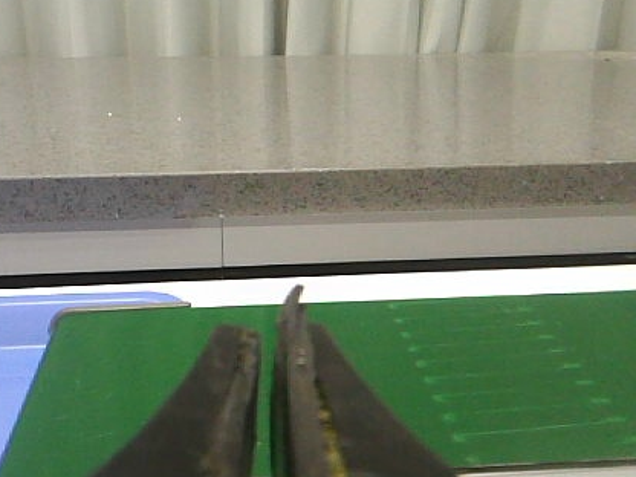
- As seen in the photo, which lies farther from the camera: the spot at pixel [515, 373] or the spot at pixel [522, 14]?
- The spot at pixel [522, 14]
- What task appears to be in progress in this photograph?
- Unclear; no specific task is evident
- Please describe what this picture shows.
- A blurred, dark gripper-like shape appears in the foreground before a flat green surface with a blue area at its left, while a speckled stone-like slab extends across the background.
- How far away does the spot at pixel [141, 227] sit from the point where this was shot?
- 60.5 cm
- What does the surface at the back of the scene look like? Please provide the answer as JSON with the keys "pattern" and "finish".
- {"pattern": "speckled", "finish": "polished stone-like"}
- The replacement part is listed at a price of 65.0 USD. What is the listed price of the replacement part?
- 65.0 USD
